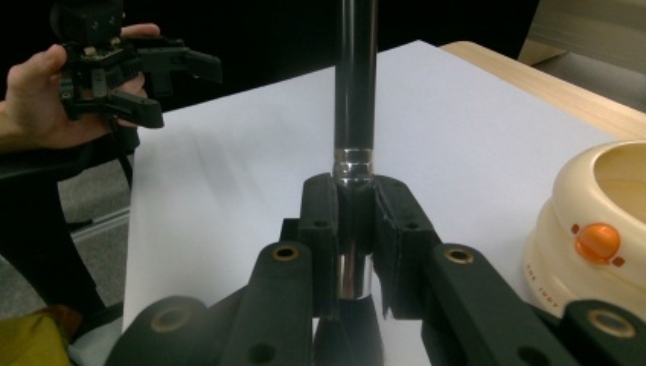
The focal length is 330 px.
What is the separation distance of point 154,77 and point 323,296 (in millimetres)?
332

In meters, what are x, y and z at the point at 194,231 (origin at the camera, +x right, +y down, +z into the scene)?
(-0.124, 0.048, 0.320)

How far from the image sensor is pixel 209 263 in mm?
290

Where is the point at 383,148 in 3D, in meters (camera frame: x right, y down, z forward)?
(0.069, -0.038, 0.378)

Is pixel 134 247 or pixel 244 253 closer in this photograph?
pixel 244 253

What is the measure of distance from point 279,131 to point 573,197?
322 millimetres

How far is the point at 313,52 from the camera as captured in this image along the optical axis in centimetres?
88.8

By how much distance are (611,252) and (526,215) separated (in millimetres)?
131

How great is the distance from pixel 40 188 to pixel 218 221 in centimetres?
20.3

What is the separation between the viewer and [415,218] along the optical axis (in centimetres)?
7.4

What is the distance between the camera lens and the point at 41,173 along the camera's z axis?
334mm

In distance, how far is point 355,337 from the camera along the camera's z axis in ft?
0.285

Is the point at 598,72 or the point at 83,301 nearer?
the point at 83,301

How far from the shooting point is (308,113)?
0.452m

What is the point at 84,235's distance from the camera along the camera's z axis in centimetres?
125.8

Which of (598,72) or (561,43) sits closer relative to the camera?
(561,43)

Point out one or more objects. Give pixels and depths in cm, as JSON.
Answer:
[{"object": "black makeup brush", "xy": [355, 84], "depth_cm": 8.1}]

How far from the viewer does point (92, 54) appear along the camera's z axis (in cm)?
27.8
